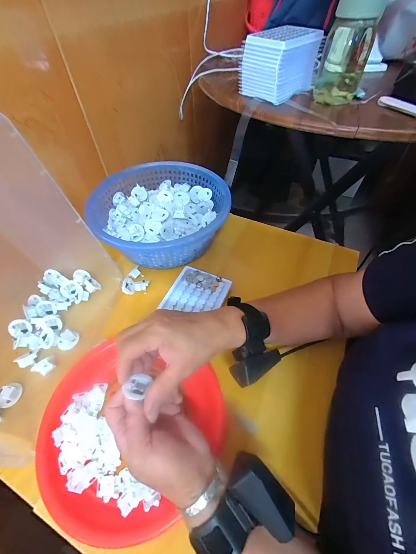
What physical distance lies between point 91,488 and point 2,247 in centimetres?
38.2

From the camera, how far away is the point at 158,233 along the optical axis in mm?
460

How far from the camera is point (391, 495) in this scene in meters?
0.172

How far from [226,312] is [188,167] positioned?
39.3cm

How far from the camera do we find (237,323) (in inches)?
11.62

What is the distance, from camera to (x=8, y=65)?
1.154ft

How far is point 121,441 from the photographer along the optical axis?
0.241 metres

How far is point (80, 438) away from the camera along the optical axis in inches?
12.17

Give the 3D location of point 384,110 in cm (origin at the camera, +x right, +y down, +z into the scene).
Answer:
(32.0, -30.2, 43.2)

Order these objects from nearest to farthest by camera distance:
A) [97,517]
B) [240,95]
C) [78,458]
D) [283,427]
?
[97,517]
[78,458]
[283,427]
[240,95]

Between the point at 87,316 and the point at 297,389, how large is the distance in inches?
14.56

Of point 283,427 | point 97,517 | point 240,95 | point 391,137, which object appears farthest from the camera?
point 240,95

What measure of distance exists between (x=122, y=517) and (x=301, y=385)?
27.4cm

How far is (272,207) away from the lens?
140.8 centimetres

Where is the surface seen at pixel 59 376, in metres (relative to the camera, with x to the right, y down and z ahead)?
(-0.228, 0.153, 0.367)

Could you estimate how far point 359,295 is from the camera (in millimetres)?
291

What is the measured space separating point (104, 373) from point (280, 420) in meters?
0.266

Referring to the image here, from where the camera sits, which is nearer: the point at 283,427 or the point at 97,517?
the point at 97,517

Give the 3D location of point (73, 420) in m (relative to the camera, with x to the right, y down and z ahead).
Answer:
(-0.181, 0.193, 0.321)

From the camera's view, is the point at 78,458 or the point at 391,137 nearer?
the point at 78,458

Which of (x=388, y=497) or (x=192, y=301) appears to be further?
(x=192, y=301)

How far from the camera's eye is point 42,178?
311mm

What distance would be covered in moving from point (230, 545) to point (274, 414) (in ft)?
0.535
